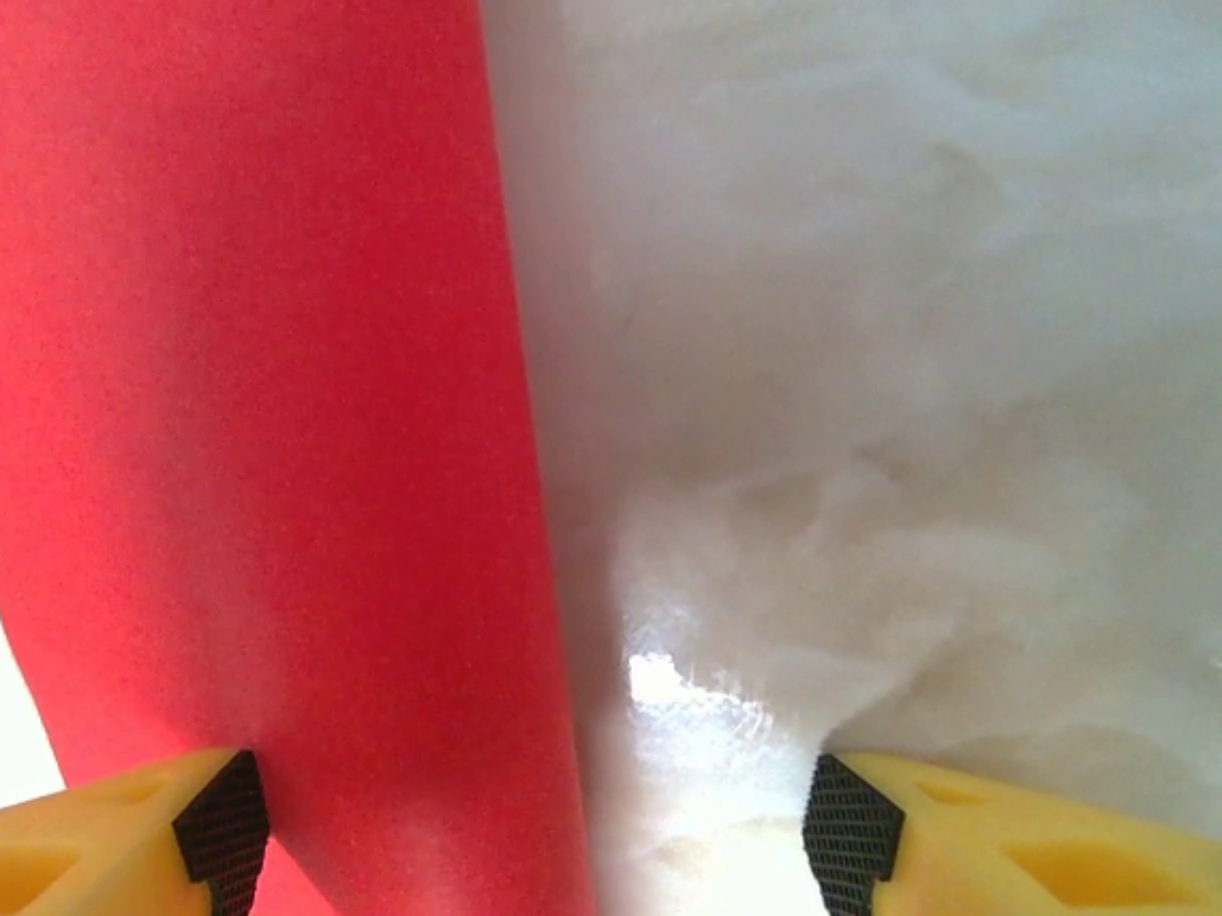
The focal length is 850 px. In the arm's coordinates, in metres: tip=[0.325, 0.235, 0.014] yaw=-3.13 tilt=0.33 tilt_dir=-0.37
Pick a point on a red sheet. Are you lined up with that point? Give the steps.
Red sheet: at (178, 189)
Where the gripper would land: (555, 761)
Error right in the image ≈ -0.040 m
Error up in the image ≈ 0.063 m
Image right, in the arm's axes = (cos(yaw), sin(yaw)) = (cos(-3.13), sin(-3.13)) = (-1.000, -0.012)
Image up, in the arm's axes = (-sin(yaw), cos(yaw)) = (0.012, -1.000)
Move = error right × image right + error up × image up = -0.040 × (-1.000, -0.012) + 0.063 × (0.012, -1.000) = (0.041, -0.063) m
New position = tip + move = (0.325, 0.235) + (0.041, -0.063) = (0.366, 0.172) m
Distance to move = √(0.041² + (-0.063)²) = 0.075 m
Lined up (within 0.02 m)? 0.075 ≥ 0.02, so no
